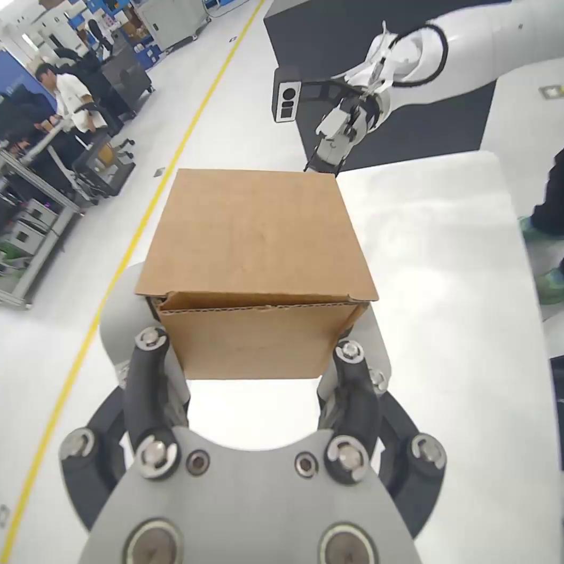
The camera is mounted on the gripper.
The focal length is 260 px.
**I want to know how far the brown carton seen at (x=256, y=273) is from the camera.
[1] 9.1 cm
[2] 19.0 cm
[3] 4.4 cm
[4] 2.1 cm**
1

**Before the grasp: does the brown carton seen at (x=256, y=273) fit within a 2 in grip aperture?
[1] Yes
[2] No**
2

